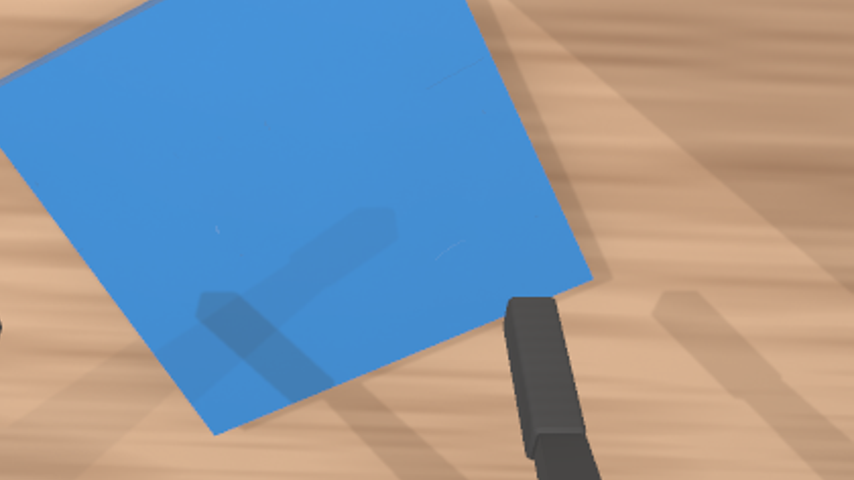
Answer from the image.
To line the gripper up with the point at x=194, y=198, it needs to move 13mm to the left.
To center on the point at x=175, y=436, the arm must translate left.
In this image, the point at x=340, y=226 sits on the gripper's right.
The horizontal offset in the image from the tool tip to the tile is 5mm to the right.
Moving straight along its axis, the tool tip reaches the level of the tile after 37mm.
